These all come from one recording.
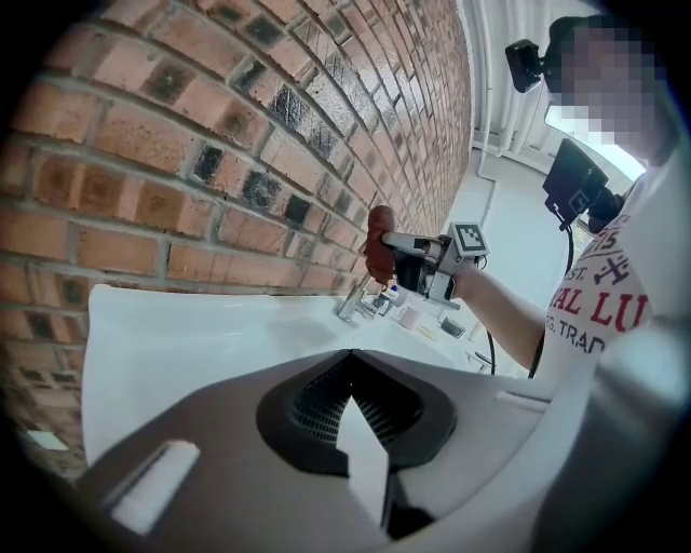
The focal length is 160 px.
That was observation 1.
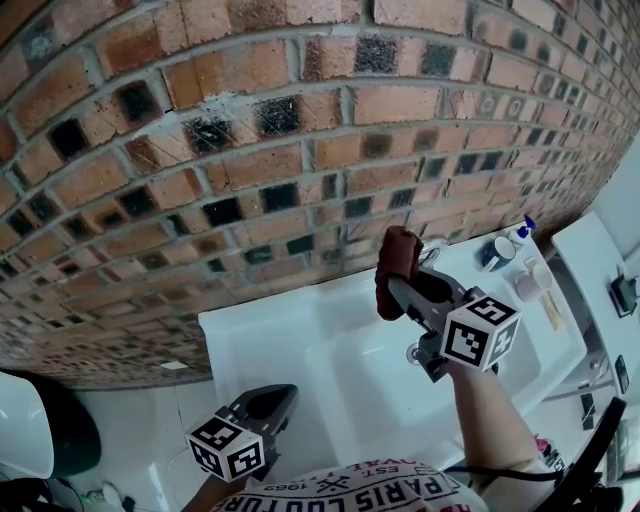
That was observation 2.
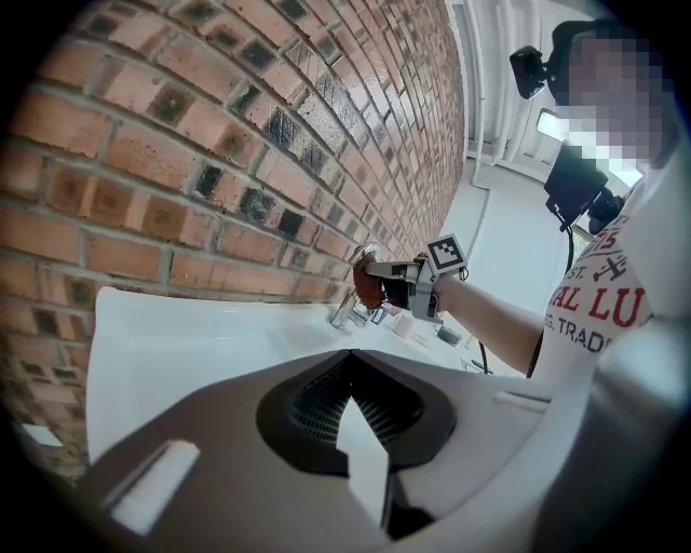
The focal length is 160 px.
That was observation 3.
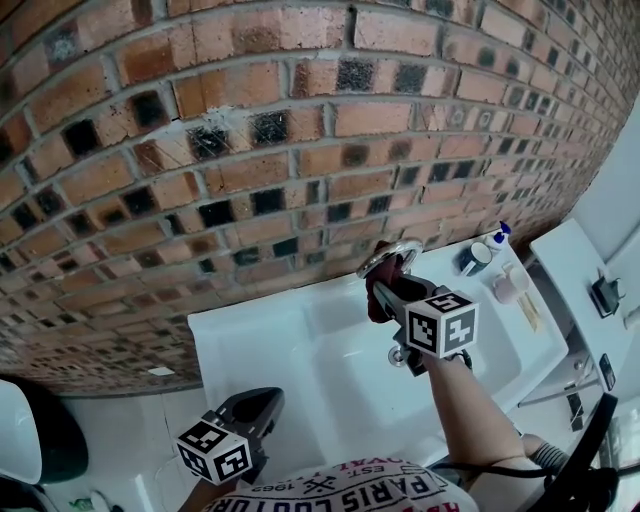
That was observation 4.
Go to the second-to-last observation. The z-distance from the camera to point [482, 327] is 222 millimeters.
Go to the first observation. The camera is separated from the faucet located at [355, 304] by 452 millimeters.
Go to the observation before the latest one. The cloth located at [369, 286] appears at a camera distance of 335 millimeters.
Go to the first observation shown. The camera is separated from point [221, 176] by 151 millimeters.
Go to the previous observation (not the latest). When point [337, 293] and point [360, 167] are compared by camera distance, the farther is point [337, 293].
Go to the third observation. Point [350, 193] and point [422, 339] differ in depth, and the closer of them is point [350, 193].
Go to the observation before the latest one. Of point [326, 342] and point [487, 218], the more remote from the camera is point [487, 218].
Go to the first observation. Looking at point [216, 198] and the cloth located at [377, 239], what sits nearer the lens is point [216, 198].
